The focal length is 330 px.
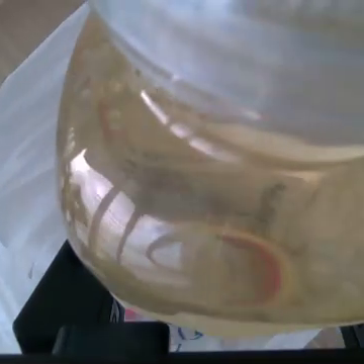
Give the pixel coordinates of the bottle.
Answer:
[272, 223]

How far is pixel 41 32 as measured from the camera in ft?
1.475

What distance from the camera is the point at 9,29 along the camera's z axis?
475 millimetres

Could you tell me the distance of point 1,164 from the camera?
23.5cm

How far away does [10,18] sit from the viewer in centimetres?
48.9
